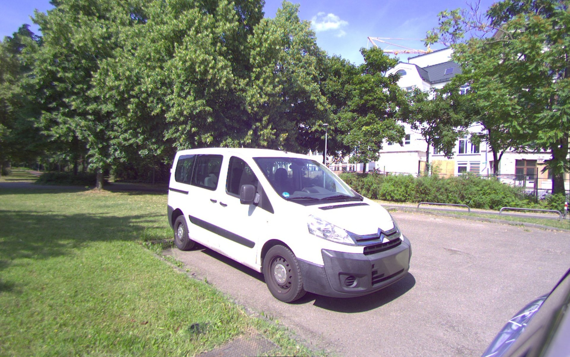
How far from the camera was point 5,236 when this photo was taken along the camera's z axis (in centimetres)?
475

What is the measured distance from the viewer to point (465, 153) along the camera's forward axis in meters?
45.5

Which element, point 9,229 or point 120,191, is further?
point 120,191

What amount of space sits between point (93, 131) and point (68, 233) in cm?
1160

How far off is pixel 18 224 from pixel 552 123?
19.4 m

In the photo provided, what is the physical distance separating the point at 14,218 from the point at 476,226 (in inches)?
470

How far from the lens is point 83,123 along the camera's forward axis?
47.2ft

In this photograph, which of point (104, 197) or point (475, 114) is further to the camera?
point (475, 114)

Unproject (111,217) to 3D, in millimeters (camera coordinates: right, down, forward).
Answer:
(-4714, 1119, 8196)

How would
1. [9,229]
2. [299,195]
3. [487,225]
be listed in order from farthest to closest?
1. [487,225]
2. [9,229]
3. [299,195]

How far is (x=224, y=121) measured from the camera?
12.7m

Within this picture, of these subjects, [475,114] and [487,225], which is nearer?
[487,225]

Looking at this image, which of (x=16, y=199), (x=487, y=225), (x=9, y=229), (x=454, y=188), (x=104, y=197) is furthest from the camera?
(x=454, y=188)

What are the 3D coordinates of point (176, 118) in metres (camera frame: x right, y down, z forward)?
(-4.20, -2.18, 11.78)

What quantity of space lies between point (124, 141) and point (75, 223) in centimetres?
872

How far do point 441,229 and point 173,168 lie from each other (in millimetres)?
7219

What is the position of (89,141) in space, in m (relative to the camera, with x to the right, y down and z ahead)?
(-10.19, -1.72, 15.68)

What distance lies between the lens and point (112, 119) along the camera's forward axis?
47.9ft

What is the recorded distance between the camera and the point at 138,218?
8252 mm

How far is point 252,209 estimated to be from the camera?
3.96 metres

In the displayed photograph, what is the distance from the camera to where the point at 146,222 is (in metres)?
7.57

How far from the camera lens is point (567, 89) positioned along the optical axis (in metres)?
12.6

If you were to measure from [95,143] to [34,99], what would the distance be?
3.97m
